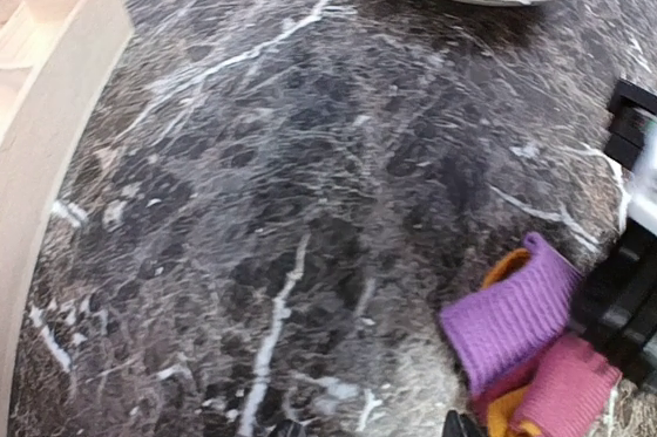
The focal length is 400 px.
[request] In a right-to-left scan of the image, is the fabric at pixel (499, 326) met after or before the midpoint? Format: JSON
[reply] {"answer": "before"}
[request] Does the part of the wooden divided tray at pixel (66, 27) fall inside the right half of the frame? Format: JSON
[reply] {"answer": "no"}
